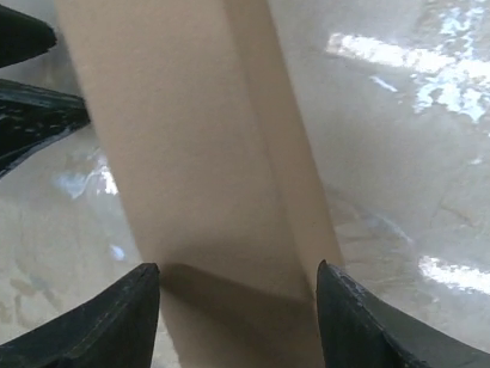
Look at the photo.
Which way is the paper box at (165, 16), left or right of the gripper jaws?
left
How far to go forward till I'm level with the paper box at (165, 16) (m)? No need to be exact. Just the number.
0.05
